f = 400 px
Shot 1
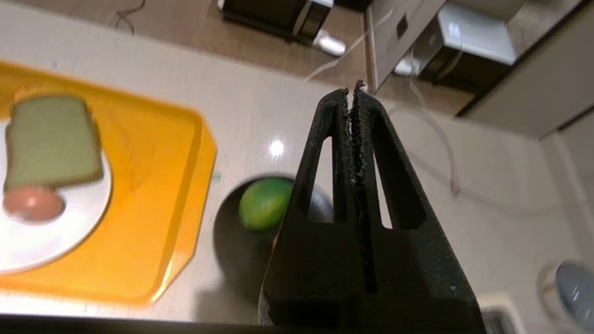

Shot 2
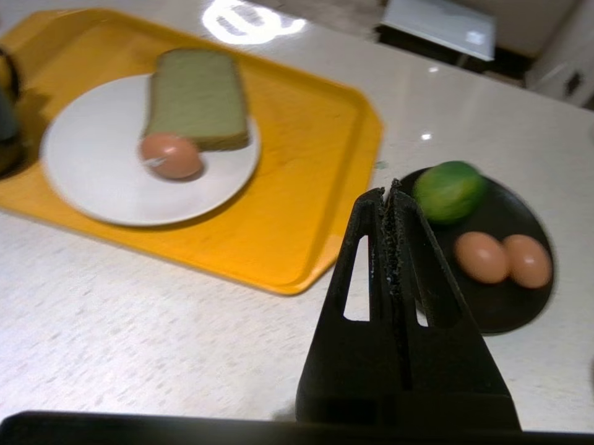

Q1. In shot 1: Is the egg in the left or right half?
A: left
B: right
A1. A: left

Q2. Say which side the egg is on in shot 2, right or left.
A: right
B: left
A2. A: right

